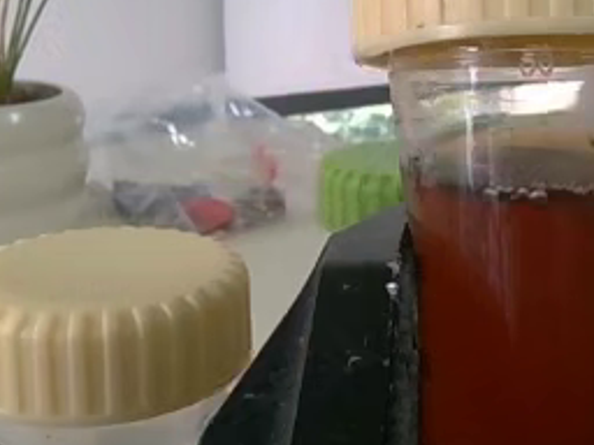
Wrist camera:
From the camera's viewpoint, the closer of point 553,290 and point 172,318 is point 553,290.
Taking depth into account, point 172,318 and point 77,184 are 0.374 m apart.
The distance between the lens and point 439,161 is 0.077 m.
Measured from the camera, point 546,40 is 0.069 m away.
